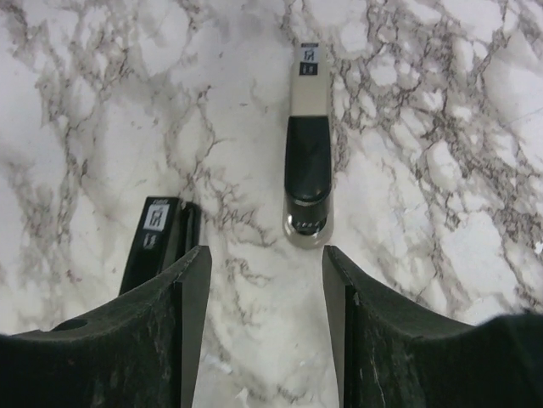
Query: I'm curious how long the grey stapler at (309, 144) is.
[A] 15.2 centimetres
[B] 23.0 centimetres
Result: A
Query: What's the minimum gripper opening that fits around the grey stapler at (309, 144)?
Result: 2.6 centimetres.
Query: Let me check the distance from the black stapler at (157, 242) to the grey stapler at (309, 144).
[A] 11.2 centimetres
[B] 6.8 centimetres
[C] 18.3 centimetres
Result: A
